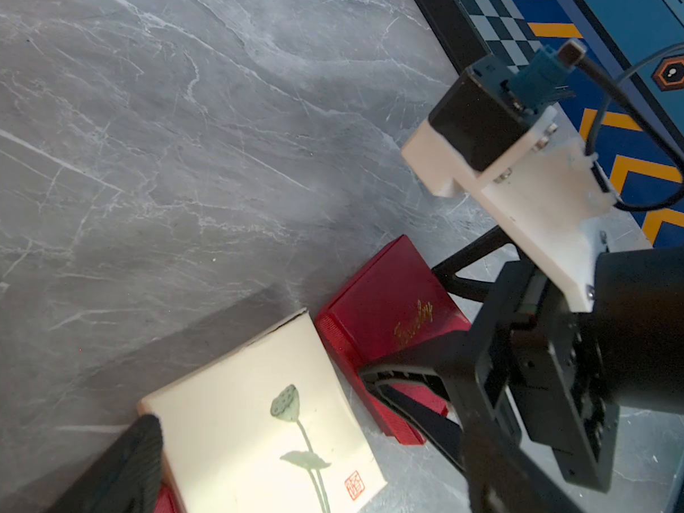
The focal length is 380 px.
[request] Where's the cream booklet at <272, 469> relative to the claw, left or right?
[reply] The answer is left.
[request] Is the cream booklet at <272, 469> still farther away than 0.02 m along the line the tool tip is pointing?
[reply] yes
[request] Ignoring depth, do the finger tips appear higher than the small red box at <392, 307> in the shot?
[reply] No.
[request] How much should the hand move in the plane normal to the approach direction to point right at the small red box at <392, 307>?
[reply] You'd move 47 mm right and 63 mm down.
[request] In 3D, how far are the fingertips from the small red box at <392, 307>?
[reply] Looks like 146 mm.
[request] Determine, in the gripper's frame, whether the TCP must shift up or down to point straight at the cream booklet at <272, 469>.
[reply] The gripper should go down.
